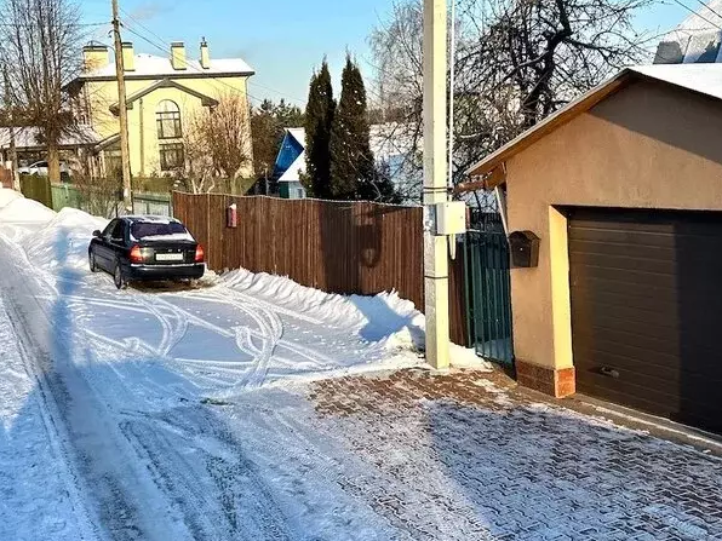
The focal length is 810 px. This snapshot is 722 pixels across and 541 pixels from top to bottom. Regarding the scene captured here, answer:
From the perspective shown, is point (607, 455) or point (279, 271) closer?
point (607, 455)

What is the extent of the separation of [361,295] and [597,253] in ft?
18.3

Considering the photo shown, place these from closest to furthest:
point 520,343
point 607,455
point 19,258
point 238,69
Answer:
point 607,455 → point 520,343 → point 19,258 → point 238,69

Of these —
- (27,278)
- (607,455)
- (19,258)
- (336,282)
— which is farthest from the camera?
(19,258)

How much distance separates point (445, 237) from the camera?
1013 centimetres

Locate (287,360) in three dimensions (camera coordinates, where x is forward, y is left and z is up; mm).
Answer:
(10797, 990, -1198)

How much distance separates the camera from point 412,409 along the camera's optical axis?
8.64m

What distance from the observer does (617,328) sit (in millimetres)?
8833

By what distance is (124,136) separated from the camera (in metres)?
25.1

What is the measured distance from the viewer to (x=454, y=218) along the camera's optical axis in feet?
32.7

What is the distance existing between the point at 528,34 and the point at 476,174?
4979mm

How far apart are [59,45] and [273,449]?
43.6 meters

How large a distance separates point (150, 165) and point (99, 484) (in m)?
49.0

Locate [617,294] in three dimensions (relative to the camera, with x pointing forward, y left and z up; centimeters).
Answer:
(882, -268, -25)

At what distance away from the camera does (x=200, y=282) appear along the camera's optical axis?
1817cm

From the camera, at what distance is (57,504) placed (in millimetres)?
6011

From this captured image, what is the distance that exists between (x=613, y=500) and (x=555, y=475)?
2.01 ft

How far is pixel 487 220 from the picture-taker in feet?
40.3

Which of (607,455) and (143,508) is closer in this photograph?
(143,508)

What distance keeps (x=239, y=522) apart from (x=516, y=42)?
35.2 feet

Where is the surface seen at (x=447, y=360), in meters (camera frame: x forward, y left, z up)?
(10.37, -1.08, -1.13)

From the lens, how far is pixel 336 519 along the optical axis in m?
5.86

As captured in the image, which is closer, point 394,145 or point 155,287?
point 155,287
